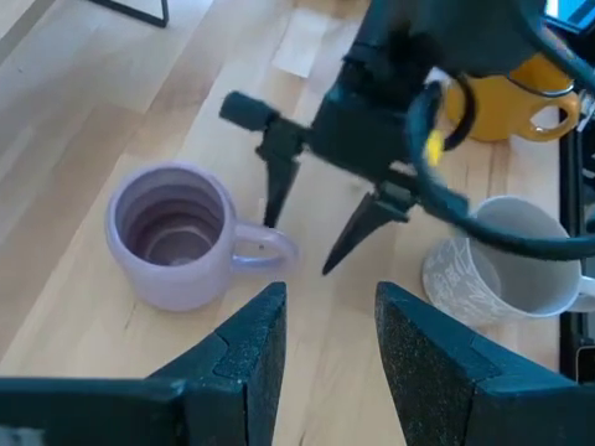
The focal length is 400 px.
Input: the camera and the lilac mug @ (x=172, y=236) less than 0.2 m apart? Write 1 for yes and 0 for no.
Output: 0
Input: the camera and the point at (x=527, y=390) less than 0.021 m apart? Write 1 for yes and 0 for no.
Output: 0
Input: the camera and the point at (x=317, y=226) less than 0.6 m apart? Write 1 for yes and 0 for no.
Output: 1
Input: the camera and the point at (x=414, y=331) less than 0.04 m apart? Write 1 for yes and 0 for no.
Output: 0
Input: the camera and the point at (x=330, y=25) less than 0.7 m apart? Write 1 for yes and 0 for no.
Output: 1
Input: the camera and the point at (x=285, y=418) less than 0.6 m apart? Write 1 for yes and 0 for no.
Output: 1
